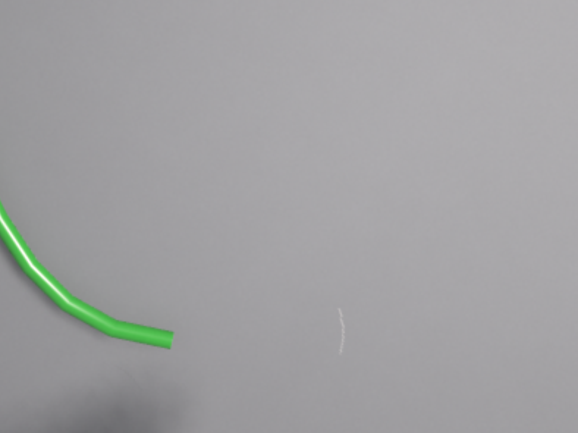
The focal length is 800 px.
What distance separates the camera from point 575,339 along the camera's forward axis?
0.268m

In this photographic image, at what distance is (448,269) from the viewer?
0.258m

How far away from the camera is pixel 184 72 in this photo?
0.773 ft

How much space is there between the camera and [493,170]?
250mm

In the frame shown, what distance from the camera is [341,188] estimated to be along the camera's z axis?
249 mm

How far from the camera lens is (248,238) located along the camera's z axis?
0.826 feet
